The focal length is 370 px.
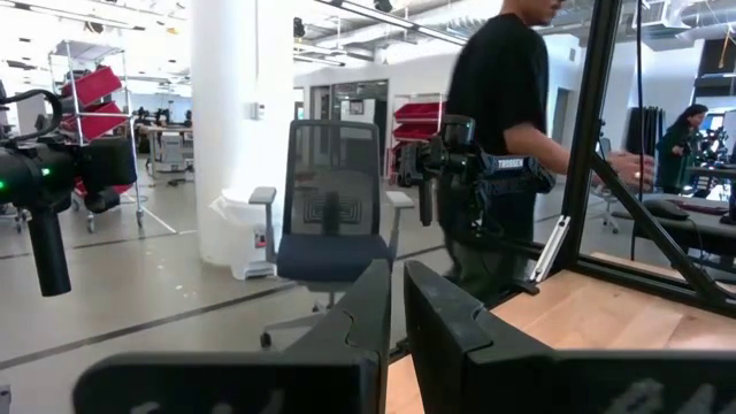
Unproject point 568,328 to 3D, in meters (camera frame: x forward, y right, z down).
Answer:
(0.521, 0.284, 0.167)

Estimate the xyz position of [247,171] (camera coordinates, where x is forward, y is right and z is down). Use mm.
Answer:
(2247, -702, -221)

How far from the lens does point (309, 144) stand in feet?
5.091

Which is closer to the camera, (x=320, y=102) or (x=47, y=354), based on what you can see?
(x=47, y=354)

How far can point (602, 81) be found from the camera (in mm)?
664

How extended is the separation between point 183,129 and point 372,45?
8.549 ft

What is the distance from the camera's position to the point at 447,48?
4826mm

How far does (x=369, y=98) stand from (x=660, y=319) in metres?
4.757

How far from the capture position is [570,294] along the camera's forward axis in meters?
0.629

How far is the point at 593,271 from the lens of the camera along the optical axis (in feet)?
2.341

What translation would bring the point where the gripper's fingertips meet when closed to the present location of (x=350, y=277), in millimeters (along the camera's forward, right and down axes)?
(1243, -64, 229)

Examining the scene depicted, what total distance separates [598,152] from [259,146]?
1897mm

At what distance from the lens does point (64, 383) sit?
142.3cm

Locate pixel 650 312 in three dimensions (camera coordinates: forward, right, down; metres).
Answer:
(0.580, 0.444, 0.161)

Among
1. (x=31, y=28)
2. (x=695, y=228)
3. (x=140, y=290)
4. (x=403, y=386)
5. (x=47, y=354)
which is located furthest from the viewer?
(x=31, y=28)

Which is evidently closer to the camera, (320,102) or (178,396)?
(178,396)

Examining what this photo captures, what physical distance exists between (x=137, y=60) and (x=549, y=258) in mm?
5169

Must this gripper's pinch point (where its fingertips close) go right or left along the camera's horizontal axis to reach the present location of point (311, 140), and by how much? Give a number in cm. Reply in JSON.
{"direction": "left", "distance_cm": 23.4}

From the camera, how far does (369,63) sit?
4.924m

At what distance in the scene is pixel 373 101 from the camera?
501.0cm

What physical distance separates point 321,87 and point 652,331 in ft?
16.086

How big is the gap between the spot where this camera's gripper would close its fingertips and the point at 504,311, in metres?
0.513

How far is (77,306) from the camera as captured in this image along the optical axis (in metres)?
1.976

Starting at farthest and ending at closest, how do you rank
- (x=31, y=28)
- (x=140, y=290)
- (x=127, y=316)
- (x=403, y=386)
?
(x=31, y=28) > (x=140, y=290) > (x=127, y=316) > (x=403, y=386)

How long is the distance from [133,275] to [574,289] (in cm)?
252.7

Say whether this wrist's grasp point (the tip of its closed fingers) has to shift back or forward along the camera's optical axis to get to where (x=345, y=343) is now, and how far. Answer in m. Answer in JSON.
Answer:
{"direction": "back", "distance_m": 0.048}
